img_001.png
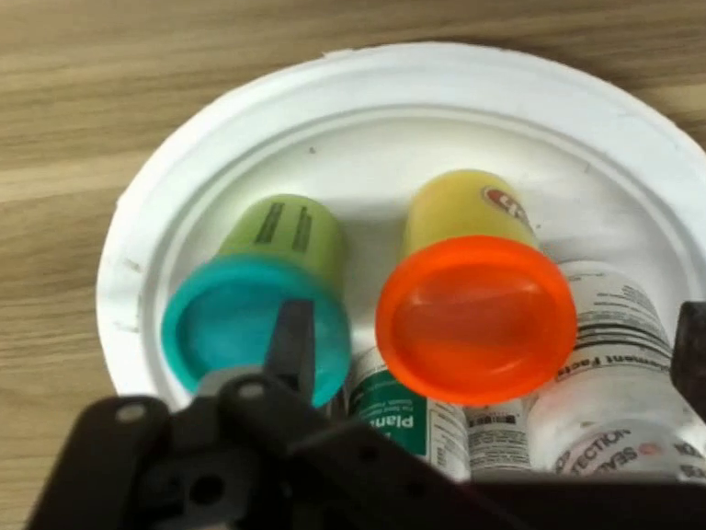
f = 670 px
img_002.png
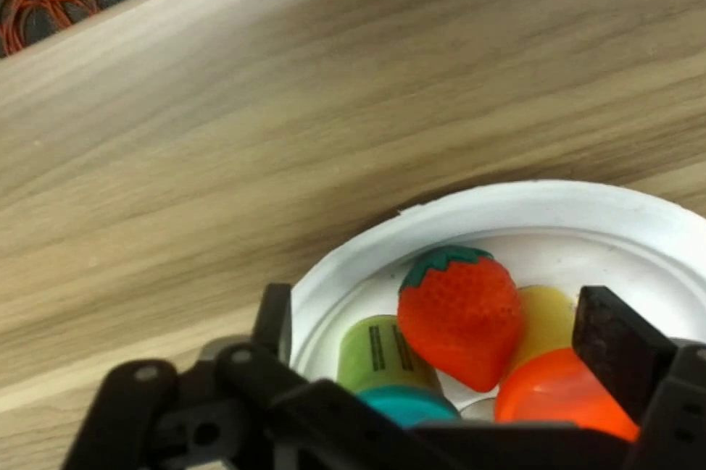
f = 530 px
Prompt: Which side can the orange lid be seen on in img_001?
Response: Right.

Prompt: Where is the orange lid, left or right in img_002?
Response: Right.

